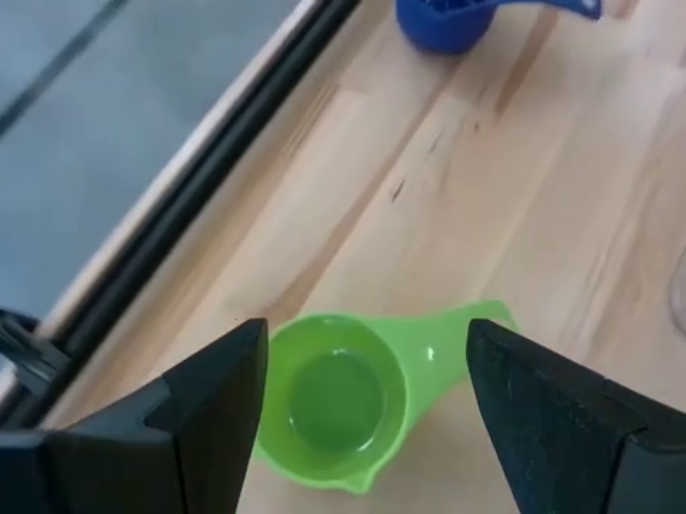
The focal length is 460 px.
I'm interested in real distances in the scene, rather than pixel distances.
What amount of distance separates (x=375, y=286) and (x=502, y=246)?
0.08 m

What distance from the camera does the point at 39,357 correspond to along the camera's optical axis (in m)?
0.26

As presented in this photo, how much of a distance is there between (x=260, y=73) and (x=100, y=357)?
0.22 m

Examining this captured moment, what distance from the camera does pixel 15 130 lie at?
149.3cm

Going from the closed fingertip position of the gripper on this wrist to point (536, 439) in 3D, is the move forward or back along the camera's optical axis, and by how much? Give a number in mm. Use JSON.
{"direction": "back", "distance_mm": 32}

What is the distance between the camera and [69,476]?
3.6cm

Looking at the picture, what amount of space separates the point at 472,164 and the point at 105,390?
271mm

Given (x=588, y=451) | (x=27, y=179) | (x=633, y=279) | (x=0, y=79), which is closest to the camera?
(x=588, y=451)

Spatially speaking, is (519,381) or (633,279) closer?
(519,381)

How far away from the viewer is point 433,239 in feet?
0.95

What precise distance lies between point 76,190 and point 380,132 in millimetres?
1347

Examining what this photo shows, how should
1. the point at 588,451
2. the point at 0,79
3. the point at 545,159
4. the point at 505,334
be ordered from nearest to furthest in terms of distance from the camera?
the point at 588,451 < the point at 505,334 < the point at 545,159 < the point at 0,79

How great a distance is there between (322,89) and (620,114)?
0.20 metres

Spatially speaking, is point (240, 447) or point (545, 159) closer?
point (240, 447)

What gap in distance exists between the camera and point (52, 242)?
4.319ft

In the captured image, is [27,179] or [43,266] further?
[27,179]

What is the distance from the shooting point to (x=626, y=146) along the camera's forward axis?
0.30m

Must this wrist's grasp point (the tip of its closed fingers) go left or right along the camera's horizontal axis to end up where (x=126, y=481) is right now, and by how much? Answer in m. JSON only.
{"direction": "left", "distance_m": 0.029}

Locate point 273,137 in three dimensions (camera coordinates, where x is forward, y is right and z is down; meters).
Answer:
(0.328, -0.049, -0.085)

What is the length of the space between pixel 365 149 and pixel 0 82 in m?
1.84

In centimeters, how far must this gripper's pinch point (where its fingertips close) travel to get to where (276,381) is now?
15.9

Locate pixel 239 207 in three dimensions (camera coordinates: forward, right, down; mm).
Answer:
(310, -70, -33)

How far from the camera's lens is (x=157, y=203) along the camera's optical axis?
0.980 feet

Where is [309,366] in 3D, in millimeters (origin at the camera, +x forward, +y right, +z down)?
(264, -19, 62)

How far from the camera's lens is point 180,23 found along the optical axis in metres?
1.60

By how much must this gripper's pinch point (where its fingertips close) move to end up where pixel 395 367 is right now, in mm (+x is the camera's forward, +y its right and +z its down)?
(121, 18, 35)

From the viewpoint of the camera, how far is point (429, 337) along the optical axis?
0.730 feet
